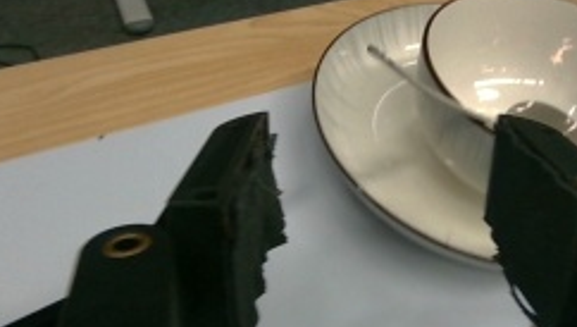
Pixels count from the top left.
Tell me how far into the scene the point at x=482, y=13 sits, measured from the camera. Around 10 inches.
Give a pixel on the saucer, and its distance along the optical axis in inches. x=365, y=122, 11 inches
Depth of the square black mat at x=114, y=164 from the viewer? I don't see the square black mat anywhere in the frame.
